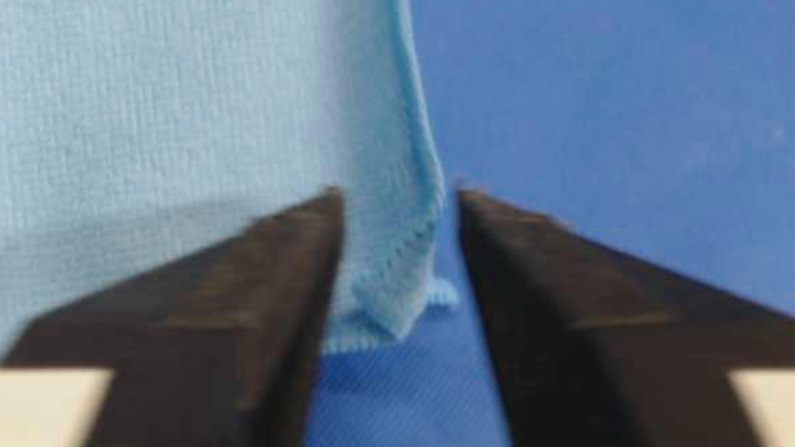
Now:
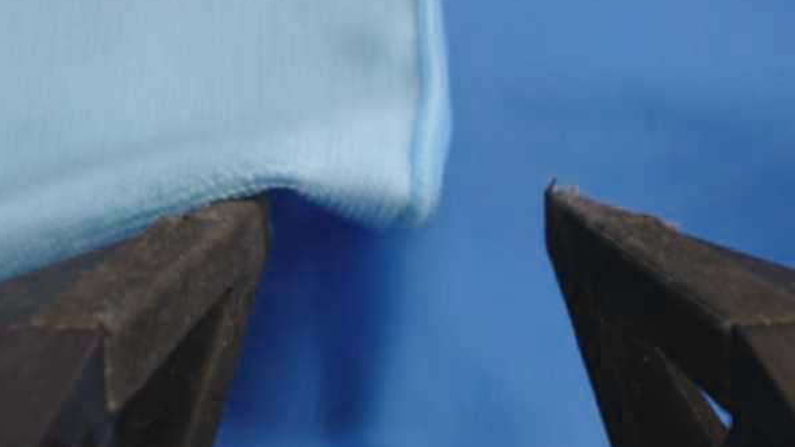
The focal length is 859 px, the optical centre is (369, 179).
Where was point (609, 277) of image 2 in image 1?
on the gripper
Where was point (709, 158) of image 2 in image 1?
out of view
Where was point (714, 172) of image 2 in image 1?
out of view
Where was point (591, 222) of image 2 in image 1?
on the gripper
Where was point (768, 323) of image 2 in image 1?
on the gripper
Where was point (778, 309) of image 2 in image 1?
on the gripper
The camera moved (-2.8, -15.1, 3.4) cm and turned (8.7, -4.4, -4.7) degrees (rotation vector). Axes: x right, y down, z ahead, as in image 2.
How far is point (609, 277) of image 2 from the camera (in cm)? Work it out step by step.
Same point in image 1: it moves with the camera, so can't triangulate
Estimated depth ≈ 12.1 cm
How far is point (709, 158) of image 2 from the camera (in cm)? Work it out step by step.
Same point in image 1: out of view, so can't triangulate
Estimated depth ≈ 23.4 cm
